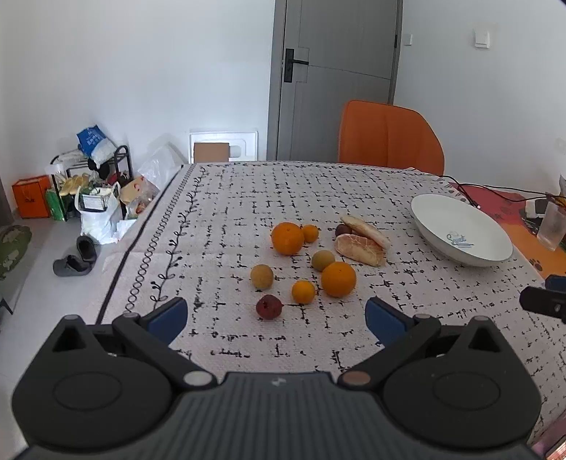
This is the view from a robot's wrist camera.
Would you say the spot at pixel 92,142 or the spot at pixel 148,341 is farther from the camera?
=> Probably the spot at pixel 92,142.
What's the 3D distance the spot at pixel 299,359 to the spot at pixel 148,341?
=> roughly 0.181 metres
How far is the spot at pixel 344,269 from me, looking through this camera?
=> Somewhere near 0.284 metres.
